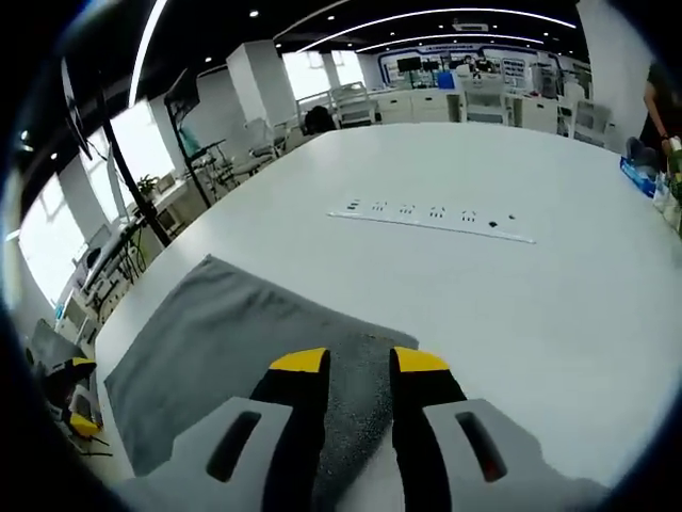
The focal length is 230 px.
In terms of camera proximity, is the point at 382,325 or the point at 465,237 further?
the point at 465,237

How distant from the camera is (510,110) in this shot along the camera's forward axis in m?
1.572

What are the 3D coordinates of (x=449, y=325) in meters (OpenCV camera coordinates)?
(0.078, 0.062, 0.164)

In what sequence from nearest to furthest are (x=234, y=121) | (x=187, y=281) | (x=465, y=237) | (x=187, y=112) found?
(x=465, y=237)
(x=187, y=281)
(x=187, y=112)
(x=234, y=121)

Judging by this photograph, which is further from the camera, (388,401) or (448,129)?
(448,129)

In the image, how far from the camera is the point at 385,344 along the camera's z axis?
6.56 inches

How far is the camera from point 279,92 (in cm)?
336.6

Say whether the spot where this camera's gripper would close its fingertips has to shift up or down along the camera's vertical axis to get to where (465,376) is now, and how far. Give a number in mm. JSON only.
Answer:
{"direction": "down", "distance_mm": 35}

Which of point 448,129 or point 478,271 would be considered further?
point 448,129

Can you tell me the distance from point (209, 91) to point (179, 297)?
16.478ft

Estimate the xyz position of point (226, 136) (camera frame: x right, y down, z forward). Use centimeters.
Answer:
(-258.5, -231.4, 366.6)

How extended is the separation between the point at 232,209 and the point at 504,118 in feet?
7.923

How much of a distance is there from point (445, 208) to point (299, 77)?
5591 mm

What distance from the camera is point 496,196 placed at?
274mm

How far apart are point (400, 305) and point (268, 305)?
14.0cm

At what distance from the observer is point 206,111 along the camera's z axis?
124.19 inches

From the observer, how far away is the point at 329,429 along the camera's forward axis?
120 millimetres

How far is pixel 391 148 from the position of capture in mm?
520

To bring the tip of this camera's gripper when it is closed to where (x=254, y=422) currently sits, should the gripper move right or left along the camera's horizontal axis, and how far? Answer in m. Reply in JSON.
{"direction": "left", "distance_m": 0.042}

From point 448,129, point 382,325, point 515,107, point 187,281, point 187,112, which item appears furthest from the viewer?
point 515,107

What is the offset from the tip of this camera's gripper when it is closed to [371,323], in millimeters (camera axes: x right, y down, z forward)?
(4, 8, 58)

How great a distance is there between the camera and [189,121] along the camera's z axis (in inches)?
116.68

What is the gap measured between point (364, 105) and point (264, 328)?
276.2 centimetres

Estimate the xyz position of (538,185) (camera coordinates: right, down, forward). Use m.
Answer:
(0.308, -0.107, 0.270)

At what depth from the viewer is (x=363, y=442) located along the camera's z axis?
0.109 meters

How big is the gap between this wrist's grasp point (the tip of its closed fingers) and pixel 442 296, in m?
0.091

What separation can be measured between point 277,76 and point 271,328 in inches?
185.95
